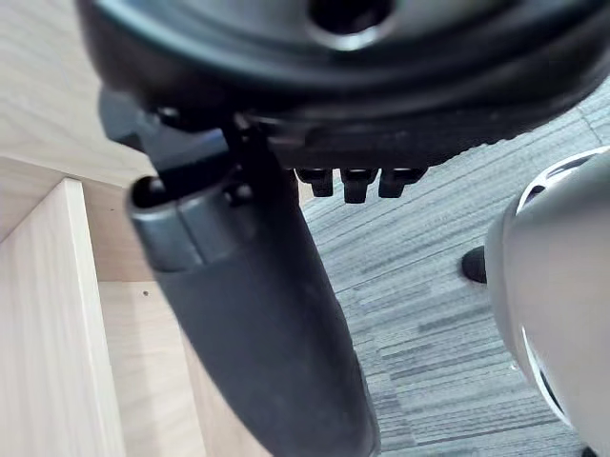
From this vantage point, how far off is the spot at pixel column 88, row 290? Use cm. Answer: Around 29.6 cm
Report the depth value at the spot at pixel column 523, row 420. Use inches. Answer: Around 18.9 in
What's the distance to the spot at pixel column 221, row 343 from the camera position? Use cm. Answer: Around 5.4 cm
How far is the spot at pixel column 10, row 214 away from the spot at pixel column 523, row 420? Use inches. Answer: Around 31.2 in
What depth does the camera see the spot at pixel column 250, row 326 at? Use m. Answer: Around 0.054 m
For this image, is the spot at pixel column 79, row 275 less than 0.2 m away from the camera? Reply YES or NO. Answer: NO
